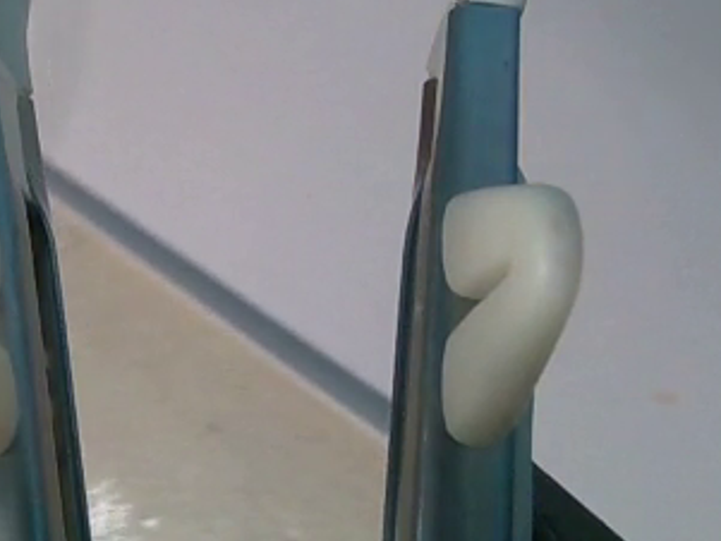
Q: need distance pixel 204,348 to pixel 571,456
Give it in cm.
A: 12.0 centimetres
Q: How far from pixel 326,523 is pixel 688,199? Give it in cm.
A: 14.5 centimetres
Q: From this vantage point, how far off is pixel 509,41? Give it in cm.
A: 8.2 centimetres
